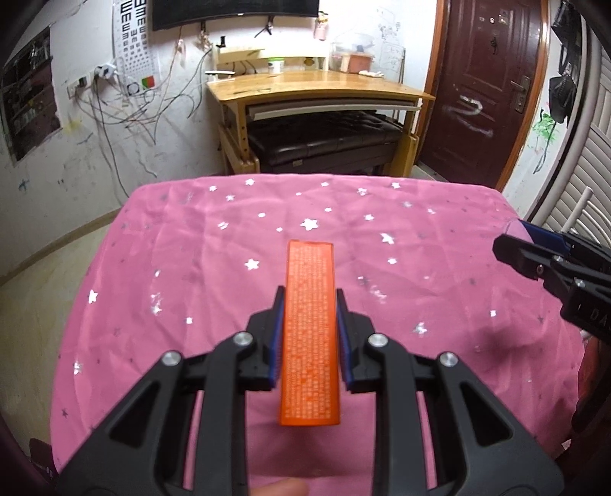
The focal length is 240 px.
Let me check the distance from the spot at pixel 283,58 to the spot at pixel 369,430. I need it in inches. 63.3
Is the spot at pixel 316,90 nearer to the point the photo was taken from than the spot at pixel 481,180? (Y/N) Y.
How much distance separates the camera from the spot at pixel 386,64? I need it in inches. 56.2
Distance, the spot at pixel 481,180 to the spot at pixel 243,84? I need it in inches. 65.1
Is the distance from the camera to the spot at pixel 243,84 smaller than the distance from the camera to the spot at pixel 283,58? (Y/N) Y.
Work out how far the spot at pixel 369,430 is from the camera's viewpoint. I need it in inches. 4.1
